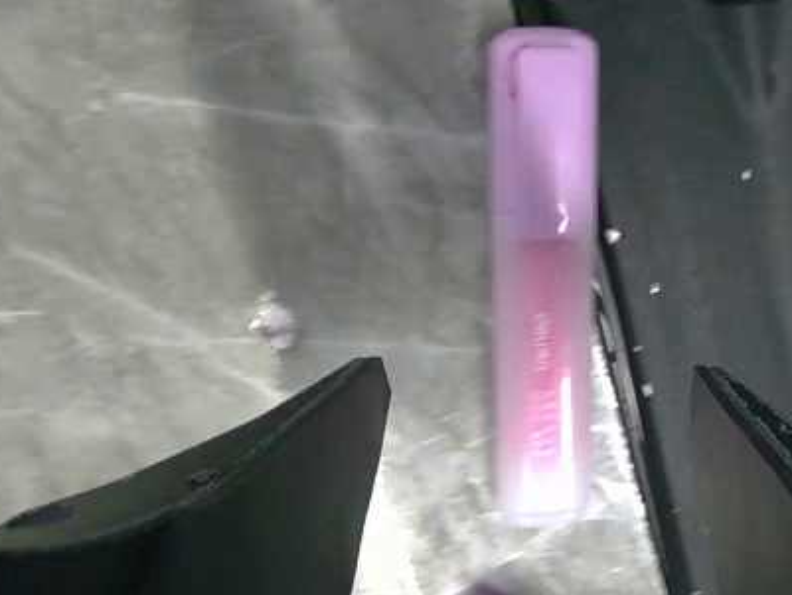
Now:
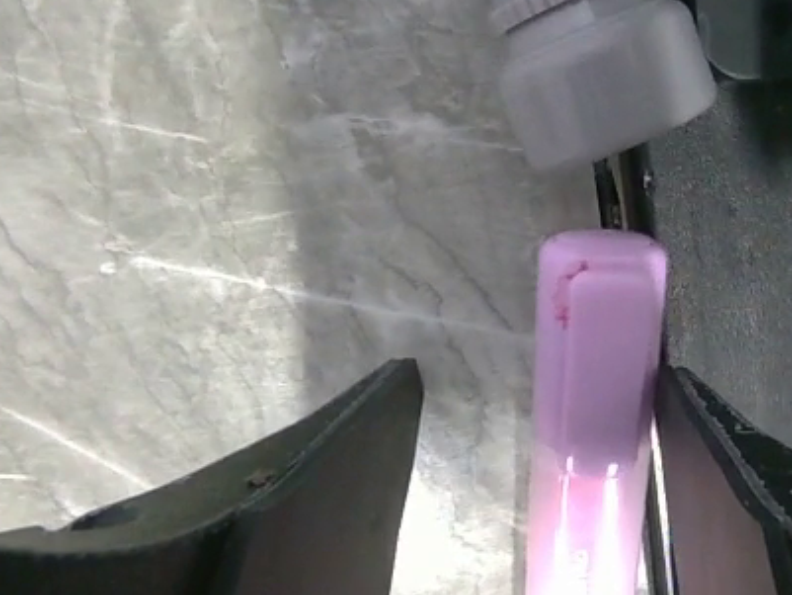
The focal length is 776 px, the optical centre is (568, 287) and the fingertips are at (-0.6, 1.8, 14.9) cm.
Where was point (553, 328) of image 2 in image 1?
[506, 104]
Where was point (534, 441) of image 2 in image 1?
[490, 225]
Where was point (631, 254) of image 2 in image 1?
[560, 38]
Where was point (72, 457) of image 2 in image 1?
[78, 289]
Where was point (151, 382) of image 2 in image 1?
[143, 210]
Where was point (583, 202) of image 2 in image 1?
[499, 13]
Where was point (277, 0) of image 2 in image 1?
out of view
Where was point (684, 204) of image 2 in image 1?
[585, 6]
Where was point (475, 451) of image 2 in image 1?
[435, 249]
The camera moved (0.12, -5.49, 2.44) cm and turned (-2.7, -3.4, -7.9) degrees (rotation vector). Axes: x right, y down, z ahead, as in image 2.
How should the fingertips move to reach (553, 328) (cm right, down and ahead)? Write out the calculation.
Match in image 1: (506, 104)
Lens distortion: small
With the camera's turn undone = (506, 104) rotated by (2.7, 3.4, 7.9) degrees = (580, 62)
Disparity in y = 62 - 328 = -266 px
Pixels from centre = 62 - 287 = -225 px
Depth = (focal length * move down - pixels from centre * move ahead) / disparity = (776 * (-5.49) - (-225) * 2.44) / (-266) = (-4260.24 - (-549)) / (-266) = -3711.24 / (-266) = 14.0 cm
Right of the camera = (x - centre x) * depth / focal length = (553 - 568) * 14.0 / 776 = -0.3 cm
Down from the camera = (y - centre y) * depth / focal length = (328 - 287) * 14.0 / 776 = 0.7 cm
From the fingertips = (right, down, depth) - fingertips = (-0.3, 0.7, 14.0) - (-0.6, 1.8, 14.9) = (0.3, -1.1, -0.9) cm
If I closed now, would that point be between the fingertips? maybe
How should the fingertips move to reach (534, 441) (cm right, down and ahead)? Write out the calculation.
Match in image 1: (490, 225)
Lens distortion: small
With the camera's turn undone = (490, 225) rotated by (2.7, 3.4, 7.9) degrees = (548, 181)
Disparity in y = 181 - 441 = -260 px
Pixels from centre = 181 - 287 = -106 px
Depth = (focal length * move down - pixels from centre * move ahead) / disparity = (776 * (-5.49) - (-106) * 2.44) / (-260) = (-4260.24 - (-258.64)) / (-260) = -4001.6 / (-260) = 15.4 cm
Right of the camera = (x - centre x) * depth / focal length = (534 - 568) * 15.4 / 776 = -0.7 cm
Down from the camera = (y - centre y) * depth / focal length = (441 - 287) * 15.4 / 776 = 3.1 cm
From the fingertips = (right, down, depth) - fingertips = (-0.7, 3.1, 15.4) - (-0.6, 1.8, 14.9) = (-0.1, 1.3, 0.5) cm
If I closed now, would that point be between the fingertips? maybe
